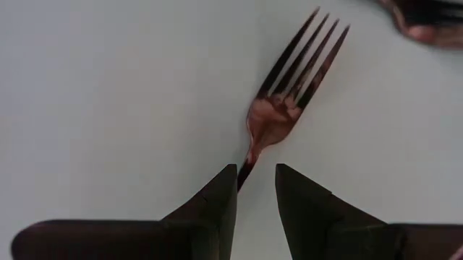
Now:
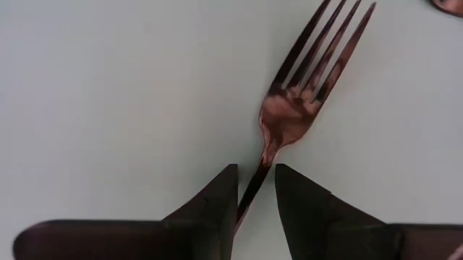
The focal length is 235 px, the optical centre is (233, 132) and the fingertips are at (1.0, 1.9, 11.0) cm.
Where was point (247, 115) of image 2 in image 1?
[236, 116]
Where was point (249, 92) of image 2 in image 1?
[239, 96]
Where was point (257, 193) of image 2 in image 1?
[243, 188]
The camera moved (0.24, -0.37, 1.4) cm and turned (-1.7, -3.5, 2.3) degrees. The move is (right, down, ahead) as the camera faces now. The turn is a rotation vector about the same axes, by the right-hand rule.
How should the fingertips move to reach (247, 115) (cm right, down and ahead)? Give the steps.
In image 1: (236, 116)
Lens distortion: small
Corrected for the turn = (236, 116) rotated by (1.7, 3.5, -2.3) degrees = (250, 109)
Shift in y = 109 - 115 = -6 px, too small to triangulate
Estimated depth: about 11.2 cm
Right of the camera = (x - centre x) * depth / focal length = (247 - 233) * 11.2 / 235 = 0.7 cm
Down from the camera = (y - centre y) * depth / focal length = (115 - 132) * 11.2 / 235 = -0.8 cm
Offset = (right, down, depth) - fingertips = (0.7, -0.8, 11.2) - (1.0, 1.9, 11.0) = (-0.3, -2.7, 0.2) cm
Between the fingers? no
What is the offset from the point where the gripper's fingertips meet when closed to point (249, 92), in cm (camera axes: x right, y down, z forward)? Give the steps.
In image 1: (239, 96)
Lens distortion: small
Corrected for the turn = (239, 96) rotated by (1.7, 3.5, -2.3) degrees = (252, 88)
Shift in y = 88 - 92 = -4 px, too small to triangulate
Estimated depth: about 11.1 cm
Right of the camera = (x - centre x) * depth / focal length = (249 - 233) * 11.1 / 235 = 0.8 cm
Down from the camera = (y - centre y) * depth / focal length = (92 - 132) * 11.1 / 235 = -1.9 cm
Offset = (right, down, depth) - fingertips = (0.8, -1.9, 11.1) - (1.0, 1.9, 11.0) = (-0.2, -3.8, 0.1) cm
Between the fingers? no
